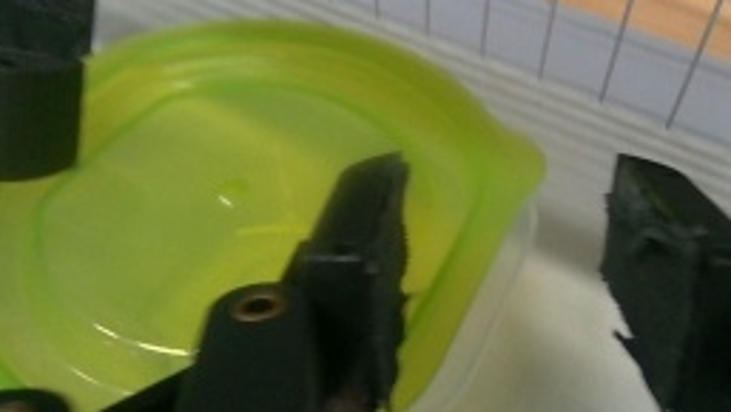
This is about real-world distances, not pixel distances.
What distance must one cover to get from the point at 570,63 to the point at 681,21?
117 mm

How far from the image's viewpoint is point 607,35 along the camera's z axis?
0.251m

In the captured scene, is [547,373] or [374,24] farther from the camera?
[374,24]

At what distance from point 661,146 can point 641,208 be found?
0.476 feet

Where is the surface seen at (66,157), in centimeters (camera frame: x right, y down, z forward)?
(-4.9, -0.8, 11.0)

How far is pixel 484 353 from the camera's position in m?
0.159

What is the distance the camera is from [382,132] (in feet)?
0.423

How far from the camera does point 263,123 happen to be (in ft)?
0.469

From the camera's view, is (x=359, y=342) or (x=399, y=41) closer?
(x=359, y=342)

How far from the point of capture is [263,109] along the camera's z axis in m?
0.143

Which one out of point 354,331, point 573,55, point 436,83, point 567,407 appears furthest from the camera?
point 573,55

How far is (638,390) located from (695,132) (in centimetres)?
10.5

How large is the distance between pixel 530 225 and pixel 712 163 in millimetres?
71

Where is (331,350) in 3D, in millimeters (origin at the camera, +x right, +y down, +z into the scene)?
(-4, 16, 71)

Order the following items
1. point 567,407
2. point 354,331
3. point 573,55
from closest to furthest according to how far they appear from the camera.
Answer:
point 354,331, point 567,407, point 573,55

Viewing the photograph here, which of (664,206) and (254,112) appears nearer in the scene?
(664,206)

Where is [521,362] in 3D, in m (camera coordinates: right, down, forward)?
(0.041, 0.040, 0.157)

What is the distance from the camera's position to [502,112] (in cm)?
21.7

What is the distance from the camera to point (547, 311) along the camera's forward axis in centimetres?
16.5

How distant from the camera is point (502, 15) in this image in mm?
262

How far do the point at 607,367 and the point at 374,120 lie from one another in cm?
8.8

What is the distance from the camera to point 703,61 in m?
0.242

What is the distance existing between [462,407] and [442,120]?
0.073m
